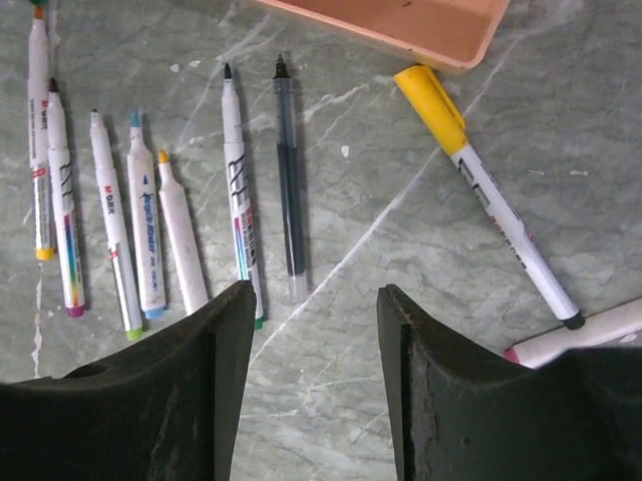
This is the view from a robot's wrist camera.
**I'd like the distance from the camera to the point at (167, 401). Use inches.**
2.9 inches

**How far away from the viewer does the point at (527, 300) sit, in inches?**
8.1 inches

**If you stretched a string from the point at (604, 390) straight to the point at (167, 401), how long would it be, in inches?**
2.5 inches

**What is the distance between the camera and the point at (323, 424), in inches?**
10.0 inches

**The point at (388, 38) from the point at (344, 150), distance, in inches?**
2.5 inches

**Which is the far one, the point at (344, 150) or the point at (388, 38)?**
The point at (344, 150)

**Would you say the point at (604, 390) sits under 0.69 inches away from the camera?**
Nope

